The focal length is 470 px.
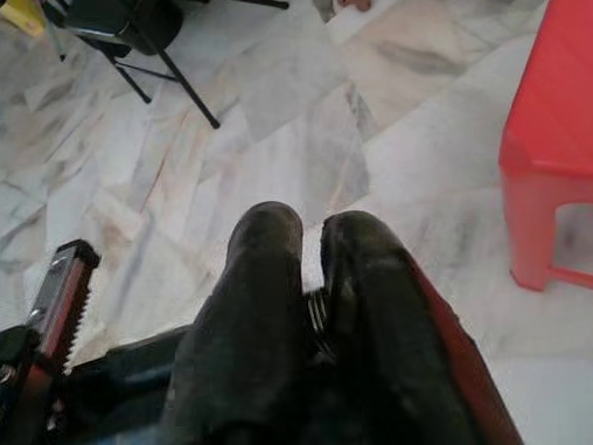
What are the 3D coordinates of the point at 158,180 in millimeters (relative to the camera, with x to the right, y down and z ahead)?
(-454, -138, 1509)

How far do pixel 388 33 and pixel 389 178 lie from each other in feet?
1.323

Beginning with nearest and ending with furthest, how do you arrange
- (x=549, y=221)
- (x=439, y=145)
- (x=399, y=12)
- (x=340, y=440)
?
(x=340, y=440) < (x=549, y=221) < (x=439, y=145) < (x=399, y=12)

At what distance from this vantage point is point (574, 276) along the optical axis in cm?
68.2

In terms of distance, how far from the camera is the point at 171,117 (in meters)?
1.573

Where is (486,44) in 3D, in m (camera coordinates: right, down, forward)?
(0.414, -0.389, 1.008)

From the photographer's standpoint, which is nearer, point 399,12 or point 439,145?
point 439,145

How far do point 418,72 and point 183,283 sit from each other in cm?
81.8

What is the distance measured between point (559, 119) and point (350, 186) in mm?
656

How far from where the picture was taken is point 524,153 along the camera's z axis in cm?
44.1

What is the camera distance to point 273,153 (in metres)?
1.248

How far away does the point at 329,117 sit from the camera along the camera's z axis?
1179 millimetres

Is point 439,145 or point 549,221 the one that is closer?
point 549,221

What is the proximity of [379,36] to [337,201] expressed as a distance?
45.1 centimetres

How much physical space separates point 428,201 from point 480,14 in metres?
0.458

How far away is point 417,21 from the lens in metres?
1.126

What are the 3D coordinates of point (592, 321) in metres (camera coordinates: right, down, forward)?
(0.470, 0.157, 0.760)

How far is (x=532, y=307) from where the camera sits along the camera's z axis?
2.652ft

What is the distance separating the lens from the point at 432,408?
0.074m

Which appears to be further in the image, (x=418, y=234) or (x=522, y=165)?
(x=418, y=234)

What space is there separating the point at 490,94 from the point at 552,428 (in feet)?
2.051

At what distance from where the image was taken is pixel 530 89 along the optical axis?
1.507 feet

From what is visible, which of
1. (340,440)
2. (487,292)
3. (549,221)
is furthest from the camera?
(487,292)
